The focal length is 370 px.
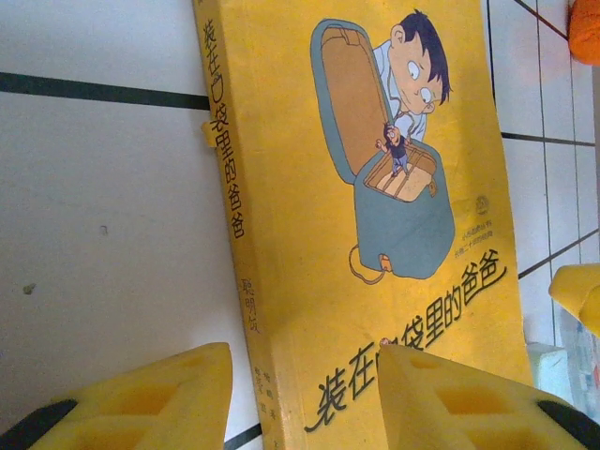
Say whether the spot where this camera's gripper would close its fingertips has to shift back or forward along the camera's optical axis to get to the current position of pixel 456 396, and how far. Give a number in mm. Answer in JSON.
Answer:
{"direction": "back", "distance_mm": 22}

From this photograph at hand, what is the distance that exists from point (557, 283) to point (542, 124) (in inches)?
7.74

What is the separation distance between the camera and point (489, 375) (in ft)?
0.241

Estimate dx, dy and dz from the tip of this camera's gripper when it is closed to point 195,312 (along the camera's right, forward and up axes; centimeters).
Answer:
(-3.0, 0.8, 1.1)

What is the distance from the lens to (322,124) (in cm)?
11.5

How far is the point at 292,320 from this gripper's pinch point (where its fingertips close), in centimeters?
1.5

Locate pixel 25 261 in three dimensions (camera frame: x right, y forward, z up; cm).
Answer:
(-5.7, 7.7, -0.7)

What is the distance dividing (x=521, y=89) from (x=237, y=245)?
27.1 centimetres

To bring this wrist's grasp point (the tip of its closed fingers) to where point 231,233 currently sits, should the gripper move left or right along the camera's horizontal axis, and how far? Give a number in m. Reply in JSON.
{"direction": "left", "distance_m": 0.021}

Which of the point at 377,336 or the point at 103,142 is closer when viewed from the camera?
the point at 103,142

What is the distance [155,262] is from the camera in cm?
9.5

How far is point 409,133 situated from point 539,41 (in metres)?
0.251

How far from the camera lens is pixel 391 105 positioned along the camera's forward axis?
5.41 inches

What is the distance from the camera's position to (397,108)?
14.0 cm

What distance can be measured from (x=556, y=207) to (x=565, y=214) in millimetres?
31

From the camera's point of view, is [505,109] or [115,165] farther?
[505,109]

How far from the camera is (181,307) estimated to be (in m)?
0.099

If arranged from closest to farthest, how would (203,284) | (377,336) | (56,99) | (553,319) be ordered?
(56,99) → (203,284) → (377,336) → (553,319)

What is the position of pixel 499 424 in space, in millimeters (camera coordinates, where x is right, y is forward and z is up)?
(32, 59, -32)

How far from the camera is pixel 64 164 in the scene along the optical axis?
3.21 inches

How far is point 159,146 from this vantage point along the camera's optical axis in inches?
3.76

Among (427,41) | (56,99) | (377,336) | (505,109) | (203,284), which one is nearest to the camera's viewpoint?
(56,99)

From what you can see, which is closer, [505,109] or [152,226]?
[152,226]

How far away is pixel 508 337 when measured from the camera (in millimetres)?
197

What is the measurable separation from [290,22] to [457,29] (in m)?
0.105

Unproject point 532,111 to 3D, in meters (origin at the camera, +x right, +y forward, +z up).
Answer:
(0.184, 0.289, 0.091)

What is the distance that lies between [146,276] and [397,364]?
0.063 meters
